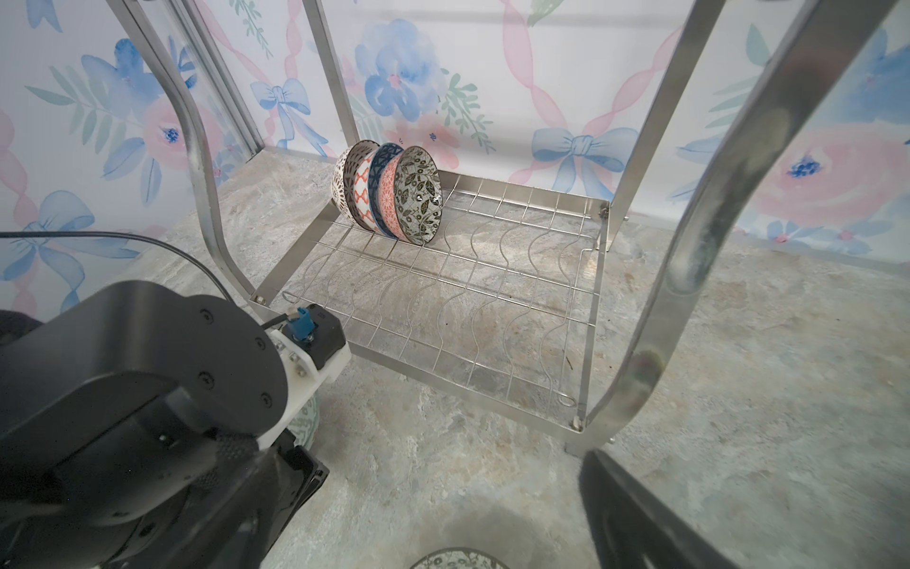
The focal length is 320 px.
Query: Relative to the gripper, is the pink bowl at (386, 182) on the left? Format: JSON
Result: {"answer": true}
Query: From the hand camera, give the pink bowl at (386, 182)'s vertical offset from the gripper centerline. In meters, please. Format: JSON Count up as positive.
Result: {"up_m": 0.018}
Query: What's the approach-axis offset to the pink bowl at (386, 182) from the fingertips, in meters? Format: JSON
Result: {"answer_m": 0.330}
